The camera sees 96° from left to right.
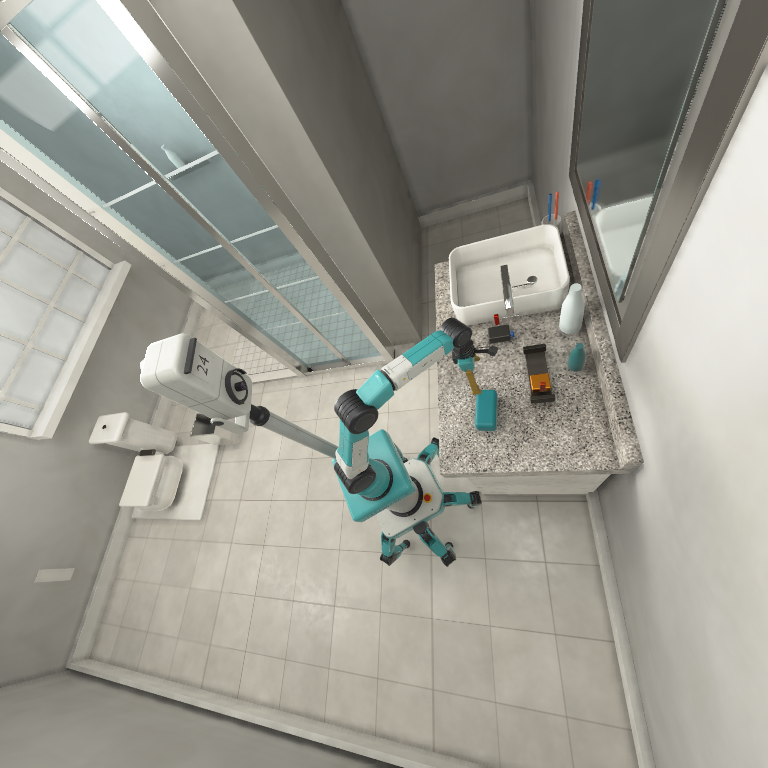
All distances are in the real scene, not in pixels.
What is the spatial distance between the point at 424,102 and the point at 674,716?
3.125 metres

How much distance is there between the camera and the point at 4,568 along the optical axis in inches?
88.22

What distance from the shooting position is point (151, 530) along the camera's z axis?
9.319 ft

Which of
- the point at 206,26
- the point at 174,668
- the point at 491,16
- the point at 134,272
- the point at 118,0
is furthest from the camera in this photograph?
the point at 134,272

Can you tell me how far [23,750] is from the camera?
1572 mm

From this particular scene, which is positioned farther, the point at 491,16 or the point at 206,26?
the point at 491,16

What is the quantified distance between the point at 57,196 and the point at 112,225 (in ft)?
0.632

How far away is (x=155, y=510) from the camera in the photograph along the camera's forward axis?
8.810 feet

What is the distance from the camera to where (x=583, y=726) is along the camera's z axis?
4.819ft

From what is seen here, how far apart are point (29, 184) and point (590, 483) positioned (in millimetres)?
4241

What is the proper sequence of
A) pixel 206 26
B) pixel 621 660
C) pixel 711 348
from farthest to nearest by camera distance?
pixel 621 660, pixel 206 26, pixel 711 348

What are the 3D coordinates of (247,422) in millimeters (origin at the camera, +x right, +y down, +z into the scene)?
(-374, 106, 938)

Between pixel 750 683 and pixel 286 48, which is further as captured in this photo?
pixel 286 48

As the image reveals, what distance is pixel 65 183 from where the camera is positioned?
55.46 inches

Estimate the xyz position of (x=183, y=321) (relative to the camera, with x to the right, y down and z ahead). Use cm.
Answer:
(-216.8, -67.6, 369.9)

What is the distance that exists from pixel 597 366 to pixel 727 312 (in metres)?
0.711

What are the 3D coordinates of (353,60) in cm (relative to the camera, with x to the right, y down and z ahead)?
(-16.9, -179.5, 189.8)

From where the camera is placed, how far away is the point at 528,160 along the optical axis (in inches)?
100.11

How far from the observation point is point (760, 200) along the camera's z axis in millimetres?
428

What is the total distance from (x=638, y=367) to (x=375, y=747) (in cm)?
204.7

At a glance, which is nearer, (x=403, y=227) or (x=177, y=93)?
(x=177, y=93)

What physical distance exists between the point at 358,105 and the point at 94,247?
263.5 centimetres

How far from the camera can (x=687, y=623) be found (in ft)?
2.683
